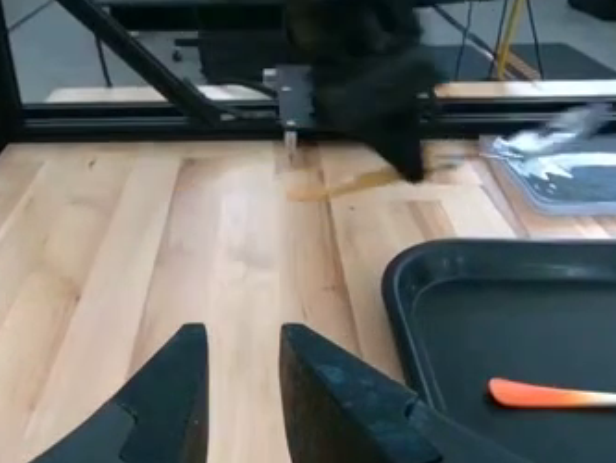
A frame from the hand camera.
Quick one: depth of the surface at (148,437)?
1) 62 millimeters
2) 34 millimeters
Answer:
1) 62 millimeters
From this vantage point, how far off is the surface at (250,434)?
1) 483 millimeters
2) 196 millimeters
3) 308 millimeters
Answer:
3) 308 millimeters
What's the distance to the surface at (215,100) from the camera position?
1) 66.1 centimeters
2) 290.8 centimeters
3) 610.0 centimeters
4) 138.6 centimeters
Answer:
1) 66.1 centimeters
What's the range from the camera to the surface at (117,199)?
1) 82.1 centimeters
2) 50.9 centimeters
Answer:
2) 50.9 centimeters
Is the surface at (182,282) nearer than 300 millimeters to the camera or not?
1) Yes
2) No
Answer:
2) No
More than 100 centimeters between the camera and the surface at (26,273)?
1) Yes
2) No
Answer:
2) No
